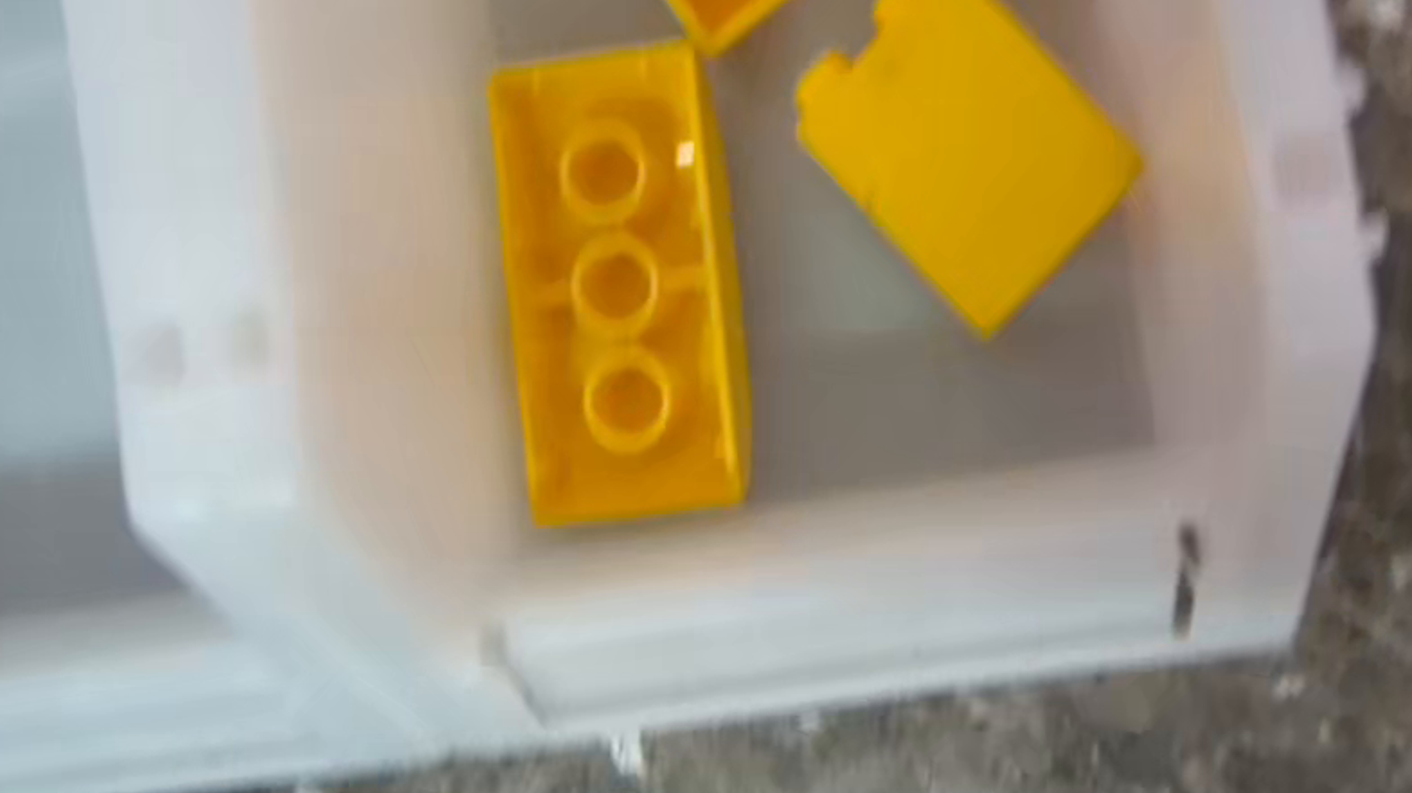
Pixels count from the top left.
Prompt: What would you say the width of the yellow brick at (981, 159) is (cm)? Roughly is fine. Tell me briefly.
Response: About 4 centimetres across.

